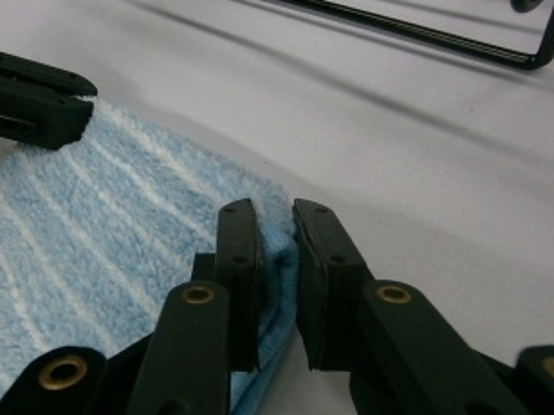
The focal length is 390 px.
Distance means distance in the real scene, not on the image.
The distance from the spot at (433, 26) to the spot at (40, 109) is six inches.
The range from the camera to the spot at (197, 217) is four inches.
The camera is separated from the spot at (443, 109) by five inches.
